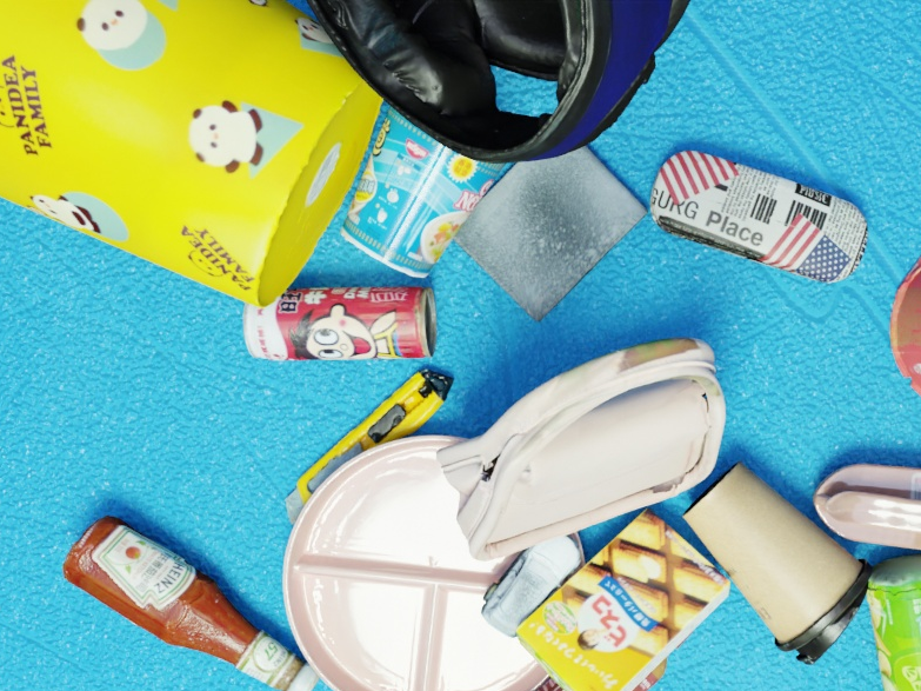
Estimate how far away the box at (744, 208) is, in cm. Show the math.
Edge pixels: (654, 182), (865, 249)
True span across the line of sight ≈ 16.3 cm
Apparent span = √((865 − 654)² + (249 − 182)²) = 221 px
Focal length ≈ 1080 px
Distance from the camera = focal length × true span ÷ apparent span = 1080 × 16.3 ÷ 221 = 79.7 cm
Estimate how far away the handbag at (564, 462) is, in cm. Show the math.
Edge pixels: (451, 485), (722, 389)
True span across the line of sight ≈ 18.8 cm
Apparent span = √((722 − 451)² + (485 − 389)²) = 288 px
Distance from the camera = focal length × true span ÷ apparent span = 1080 × 18.8 ÷ 288 = 70.5 cm
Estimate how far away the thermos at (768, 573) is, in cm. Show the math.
Edge pixels: (693, 503), (846, 626)
True span across the line of sight ≈ 14.6 cm
Apparent span = √((846 − 693)² + (626 − 503)²) = 196 px
Distance from the camera = focal length × true span ÷ apparent span = 1080 × 14.6 ÷ 196 = 80.4 cm
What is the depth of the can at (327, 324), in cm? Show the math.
Edge pixels: (243, 325), (436, 321)
True span across the line of sight ≈ 14.3 cm
Apparent span = √((436 − 243)² + (325 − 321)²) = 193 px
Distance from the camera = focal length × true span ÷ apparent span = 1080 × 14.3 ÷ 193 = 80.0 cm
